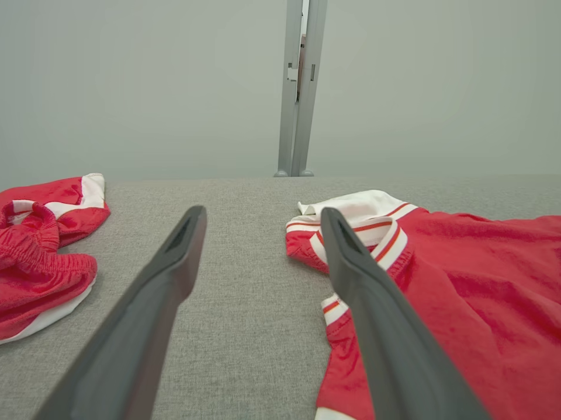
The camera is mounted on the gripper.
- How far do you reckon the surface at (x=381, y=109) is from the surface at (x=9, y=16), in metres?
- They're about 0.810 metres apart.
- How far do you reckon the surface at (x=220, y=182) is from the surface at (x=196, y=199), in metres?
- They're about 0.060 metres apart.
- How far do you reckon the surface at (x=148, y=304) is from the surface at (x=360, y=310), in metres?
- They're about 0.053 metres apart.
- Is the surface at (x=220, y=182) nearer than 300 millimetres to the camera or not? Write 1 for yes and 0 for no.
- 0
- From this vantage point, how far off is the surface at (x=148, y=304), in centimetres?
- 6.5 centimetres, roughly.
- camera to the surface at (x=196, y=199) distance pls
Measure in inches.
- I'd say 14.1 inches.
